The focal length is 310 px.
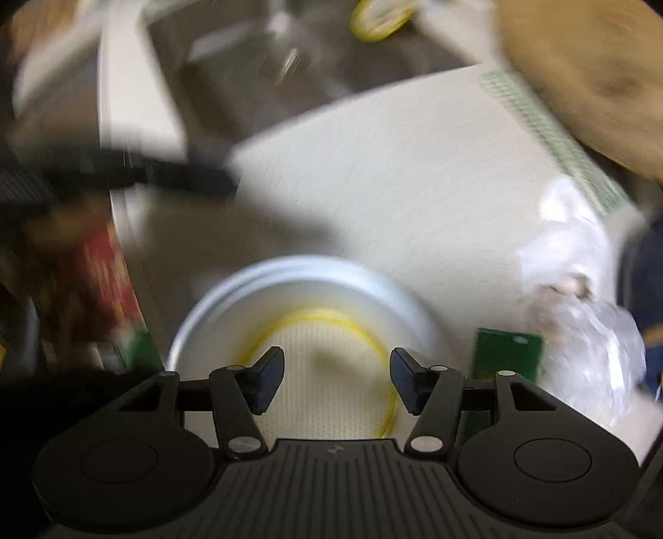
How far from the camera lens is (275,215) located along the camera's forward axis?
263 mm

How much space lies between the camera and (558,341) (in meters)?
0.200

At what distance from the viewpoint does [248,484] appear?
4.5 centimetres

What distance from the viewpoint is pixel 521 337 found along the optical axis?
8.58 inches

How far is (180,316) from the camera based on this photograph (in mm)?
238

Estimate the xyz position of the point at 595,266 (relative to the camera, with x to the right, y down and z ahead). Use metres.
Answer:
(0.218, -0.010, 0.193)

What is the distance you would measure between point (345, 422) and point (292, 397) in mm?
44

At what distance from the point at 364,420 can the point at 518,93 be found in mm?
420

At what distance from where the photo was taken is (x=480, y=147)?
0.288 meters

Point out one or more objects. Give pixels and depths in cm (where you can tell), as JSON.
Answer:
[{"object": "small green card", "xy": [508, 352], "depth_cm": 21.8}, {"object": "white foam bowl", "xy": [298, 290]}, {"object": "yellow-rimmed mesh strainer", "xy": [327, 372]}]

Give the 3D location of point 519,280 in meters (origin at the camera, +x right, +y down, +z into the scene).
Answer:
(0.168, 0.002, 0.250)

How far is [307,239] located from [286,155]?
9.1cm

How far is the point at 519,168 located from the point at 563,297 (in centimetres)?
15.6

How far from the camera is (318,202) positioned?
26.6cm

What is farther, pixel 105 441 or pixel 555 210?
pixel 555 210

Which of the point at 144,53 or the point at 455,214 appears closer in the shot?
the point at 455,214

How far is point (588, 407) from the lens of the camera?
0.620 feet

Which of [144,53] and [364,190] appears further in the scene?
[144,53]
